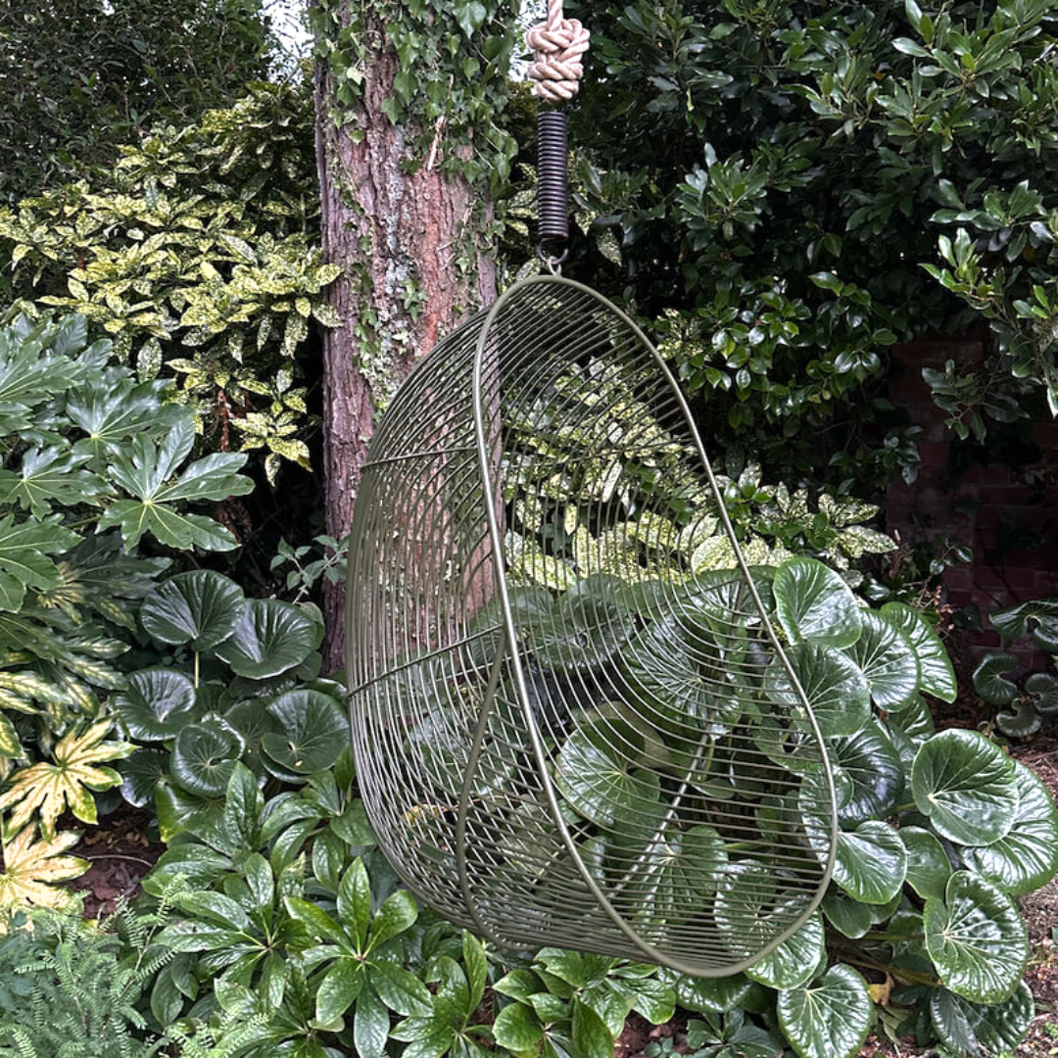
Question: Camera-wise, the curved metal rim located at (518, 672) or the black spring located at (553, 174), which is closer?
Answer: The curved metal rim

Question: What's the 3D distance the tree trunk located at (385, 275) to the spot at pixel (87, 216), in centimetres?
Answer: 90.5 cm

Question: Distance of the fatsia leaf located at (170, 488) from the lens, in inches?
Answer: 97.7 in

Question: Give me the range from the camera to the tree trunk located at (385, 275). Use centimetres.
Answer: 273.0 cm

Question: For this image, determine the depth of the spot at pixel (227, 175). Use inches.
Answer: 125.6 in

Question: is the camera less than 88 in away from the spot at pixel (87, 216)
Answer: No

